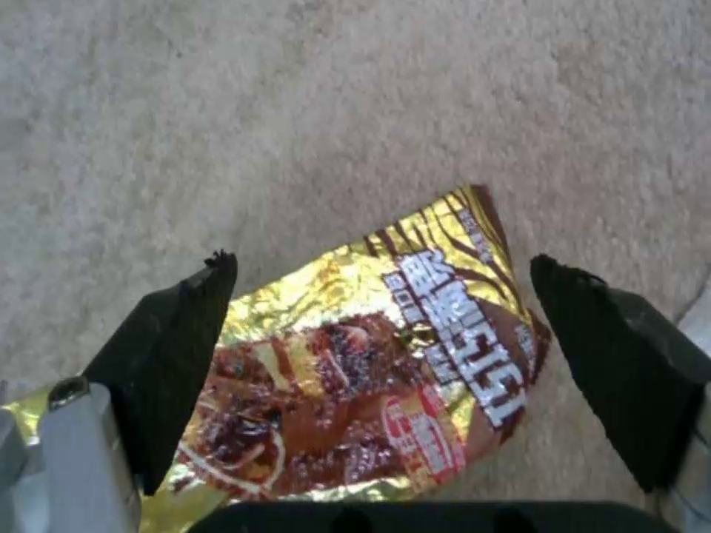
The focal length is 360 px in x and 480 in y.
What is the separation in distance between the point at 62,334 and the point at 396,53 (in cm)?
18.3

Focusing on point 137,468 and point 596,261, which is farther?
point 596,261

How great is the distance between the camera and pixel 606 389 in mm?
89

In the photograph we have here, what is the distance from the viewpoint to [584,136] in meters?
0.175

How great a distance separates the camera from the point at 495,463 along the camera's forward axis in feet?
0.470

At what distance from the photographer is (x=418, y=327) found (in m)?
0.136

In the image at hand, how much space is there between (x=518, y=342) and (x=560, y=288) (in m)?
0.032

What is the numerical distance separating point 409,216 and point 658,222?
0.389 feet

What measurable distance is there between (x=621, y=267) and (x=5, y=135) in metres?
0.295

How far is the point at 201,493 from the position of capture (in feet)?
0.401

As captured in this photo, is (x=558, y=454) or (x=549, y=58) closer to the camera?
(x=558, y=454)

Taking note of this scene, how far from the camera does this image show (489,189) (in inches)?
6.62

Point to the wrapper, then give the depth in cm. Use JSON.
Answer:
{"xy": [371, 370], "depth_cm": 13.1}

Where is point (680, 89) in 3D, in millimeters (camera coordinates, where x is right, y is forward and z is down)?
(165, 181, -68)

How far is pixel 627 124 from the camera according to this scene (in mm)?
177

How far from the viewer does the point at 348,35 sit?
18.6 cm

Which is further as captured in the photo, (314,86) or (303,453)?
(314,86)

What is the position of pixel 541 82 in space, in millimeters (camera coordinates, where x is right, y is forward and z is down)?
(94, 181, -71)
